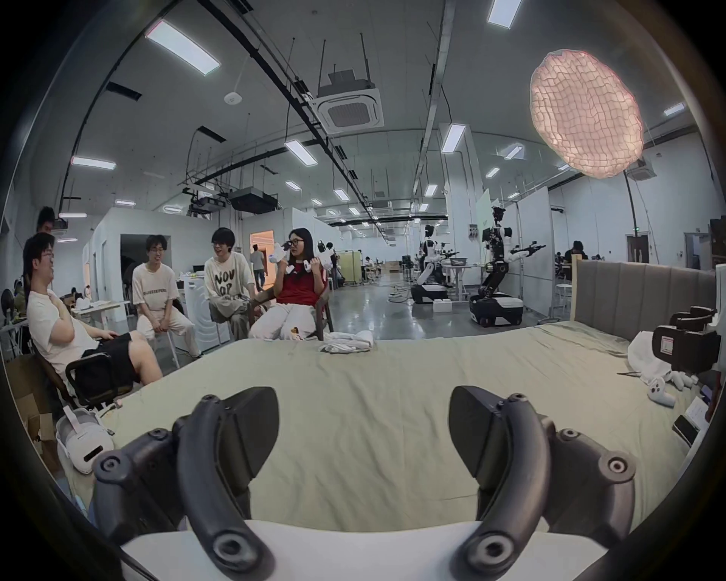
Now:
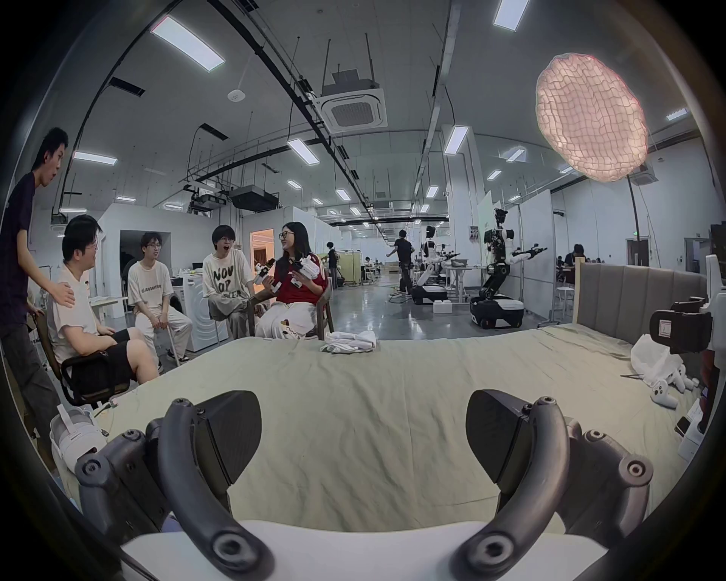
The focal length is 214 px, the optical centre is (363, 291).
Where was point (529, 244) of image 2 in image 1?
[528, 242]
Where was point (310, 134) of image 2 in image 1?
[307, 135]
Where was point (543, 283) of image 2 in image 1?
[542, 280]
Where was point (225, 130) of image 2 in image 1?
[223, 133]
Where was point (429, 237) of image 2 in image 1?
[428, 236]
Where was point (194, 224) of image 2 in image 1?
[194, 227]
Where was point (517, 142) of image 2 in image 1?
[514, 139]
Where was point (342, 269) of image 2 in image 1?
[343, 269]
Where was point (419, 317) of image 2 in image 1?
[419, 316]
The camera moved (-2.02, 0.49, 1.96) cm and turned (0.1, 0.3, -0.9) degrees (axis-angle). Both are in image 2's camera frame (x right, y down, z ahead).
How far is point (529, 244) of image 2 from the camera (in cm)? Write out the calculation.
Match in image 1: (528, 242)
Lens distortion: too large to triangulate
Depth by eye ≈ 259.2 cm
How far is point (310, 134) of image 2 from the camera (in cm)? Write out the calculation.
Match in image 1: (307, 135)
Lens distortion: too large to triangulate
Depth by eye ≈ 439.0 cm
